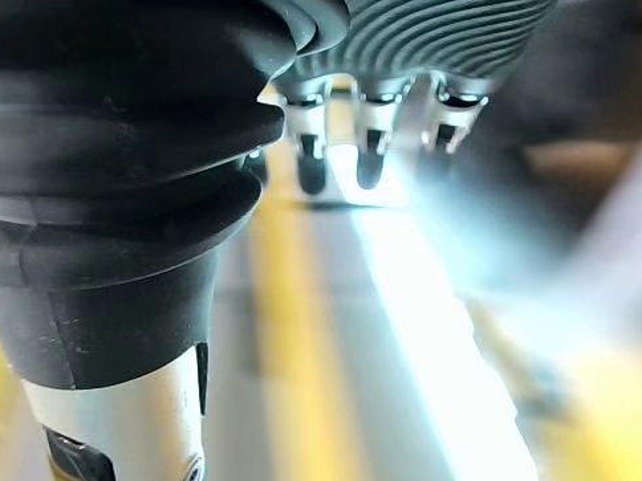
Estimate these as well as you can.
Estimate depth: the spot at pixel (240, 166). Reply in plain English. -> About 7.8 cm.
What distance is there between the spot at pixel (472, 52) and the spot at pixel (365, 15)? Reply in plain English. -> Looks like 3.4 cm.
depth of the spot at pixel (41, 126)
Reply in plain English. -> The camera is 4.9 cm from the spot at pixel (41, 126).
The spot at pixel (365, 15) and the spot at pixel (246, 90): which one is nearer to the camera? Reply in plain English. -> The spot at pixel (246, 90) is closest.
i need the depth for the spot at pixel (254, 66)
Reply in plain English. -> About 6.2 cm.
